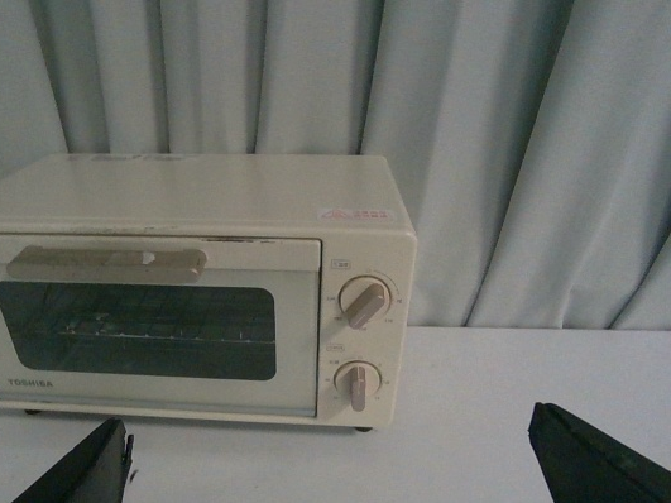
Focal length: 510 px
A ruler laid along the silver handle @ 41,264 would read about 0.140 m.
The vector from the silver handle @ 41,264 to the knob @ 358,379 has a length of 0.243 m.
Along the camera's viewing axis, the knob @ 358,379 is 0.384 m out.
